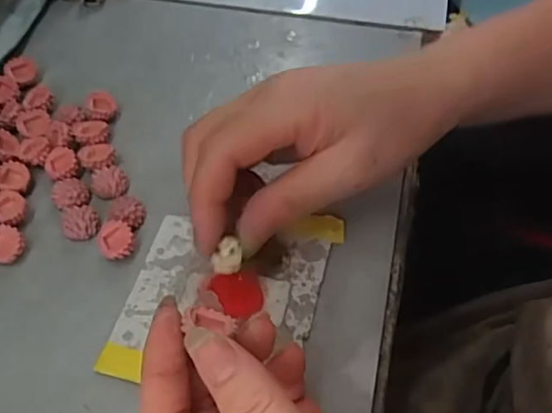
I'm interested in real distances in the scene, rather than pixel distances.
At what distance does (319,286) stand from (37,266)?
0.481 feet

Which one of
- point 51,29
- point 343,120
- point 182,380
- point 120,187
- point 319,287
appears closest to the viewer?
point 182,380

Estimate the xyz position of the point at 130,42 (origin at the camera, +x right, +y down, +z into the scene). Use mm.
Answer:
(-102, -114, 391)

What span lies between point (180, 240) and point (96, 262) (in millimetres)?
46

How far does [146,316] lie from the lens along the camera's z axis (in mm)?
261

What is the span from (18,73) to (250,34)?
157mm

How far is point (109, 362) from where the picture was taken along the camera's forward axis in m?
0.246

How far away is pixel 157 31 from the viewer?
0.399 m

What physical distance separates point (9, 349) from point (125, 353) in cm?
5.7

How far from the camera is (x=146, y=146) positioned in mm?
332

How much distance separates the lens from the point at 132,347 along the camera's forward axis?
0.250m

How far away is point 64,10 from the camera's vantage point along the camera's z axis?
406 mm

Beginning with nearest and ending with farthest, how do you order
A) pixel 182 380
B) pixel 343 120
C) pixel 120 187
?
1. pixel 182 380
2. pixel 343 120
3. pixel 120 187

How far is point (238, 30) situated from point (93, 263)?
0.203 meters

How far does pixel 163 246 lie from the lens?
28.7 cm

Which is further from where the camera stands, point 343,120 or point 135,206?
point 135,206

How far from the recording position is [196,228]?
237mm

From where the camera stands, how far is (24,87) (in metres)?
0.354

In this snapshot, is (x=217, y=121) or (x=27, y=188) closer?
(x=217, y=121)

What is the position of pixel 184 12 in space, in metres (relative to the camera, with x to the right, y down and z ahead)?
(-0.067, -0.140, 0.412)

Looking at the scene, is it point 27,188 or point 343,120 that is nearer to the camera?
point 343,120

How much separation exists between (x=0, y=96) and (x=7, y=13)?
74 millimetres

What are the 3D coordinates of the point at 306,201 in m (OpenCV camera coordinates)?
(0.013, -0.002, 0.249)
